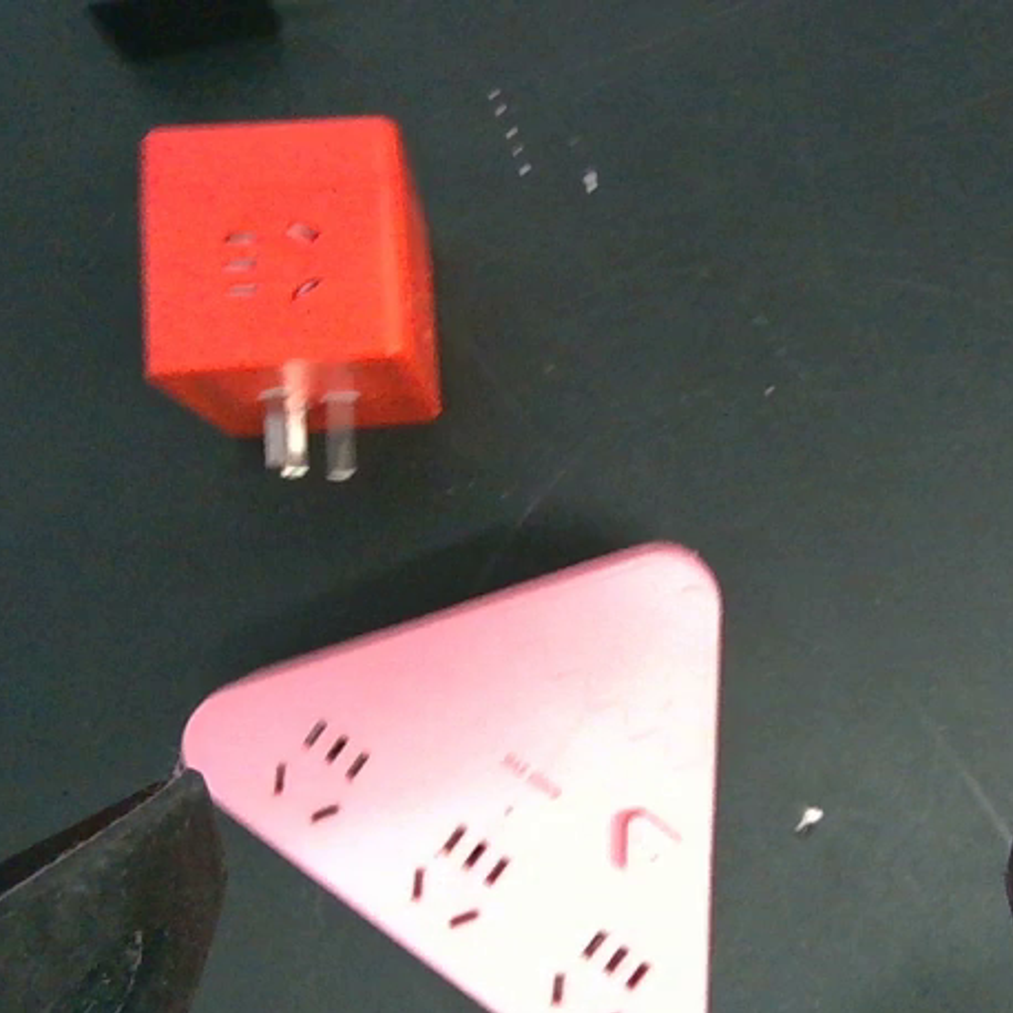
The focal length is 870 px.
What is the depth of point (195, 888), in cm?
8.9
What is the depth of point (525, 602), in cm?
20.3
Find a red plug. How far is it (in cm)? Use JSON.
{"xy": [288, 270], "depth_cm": 19.7}
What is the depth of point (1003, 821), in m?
0.25
